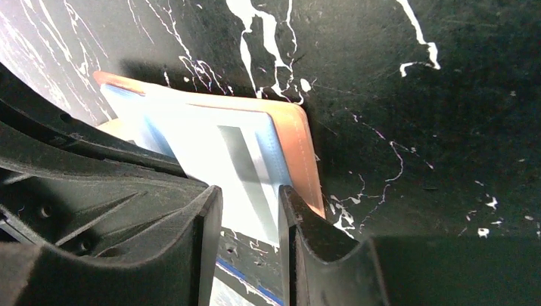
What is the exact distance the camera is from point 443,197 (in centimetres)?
10.4

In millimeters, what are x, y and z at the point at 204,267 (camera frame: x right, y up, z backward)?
(-22, -39, -110)

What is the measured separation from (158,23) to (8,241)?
124mm

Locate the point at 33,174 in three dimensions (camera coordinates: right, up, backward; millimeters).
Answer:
(-100, -9, -135)

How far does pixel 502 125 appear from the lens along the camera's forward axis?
0.260 feet

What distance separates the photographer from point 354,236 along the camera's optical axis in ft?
0.48

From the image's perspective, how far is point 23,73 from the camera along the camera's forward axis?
0.40 metres

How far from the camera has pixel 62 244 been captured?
164mm

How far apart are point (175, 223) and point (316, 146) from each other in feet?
0.20

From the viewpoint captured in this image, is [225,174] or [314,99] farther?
[225,174]

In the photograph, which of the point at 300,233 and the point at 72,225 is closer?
the point at 300,233

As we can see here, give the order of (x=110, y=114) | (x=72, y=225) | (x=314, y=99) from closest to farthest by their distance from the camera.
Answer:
(x=314, y=99), (x=72, y=225), (x=110, y=114)

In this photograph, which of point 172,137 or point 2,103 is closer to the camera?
point 2,103

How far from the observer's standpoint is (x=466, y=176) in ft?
0.31

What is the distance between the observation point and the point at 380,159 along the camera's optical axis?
111mm

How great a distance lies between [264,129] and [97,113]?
0.737 feet

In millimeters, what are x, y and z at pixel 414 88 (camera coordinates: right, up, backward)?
(38, 17, -88)

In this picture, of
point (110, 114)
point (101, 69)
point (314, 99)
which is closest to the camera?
point (314, 99)

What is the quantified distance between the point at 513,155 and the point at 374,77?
4.0cm

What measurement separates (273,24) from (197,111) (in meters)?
0.07

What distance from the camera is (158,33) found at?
0.15m

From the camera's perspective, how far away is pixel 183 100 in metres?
0.16

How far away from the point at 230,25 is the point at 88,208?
11.9 cm
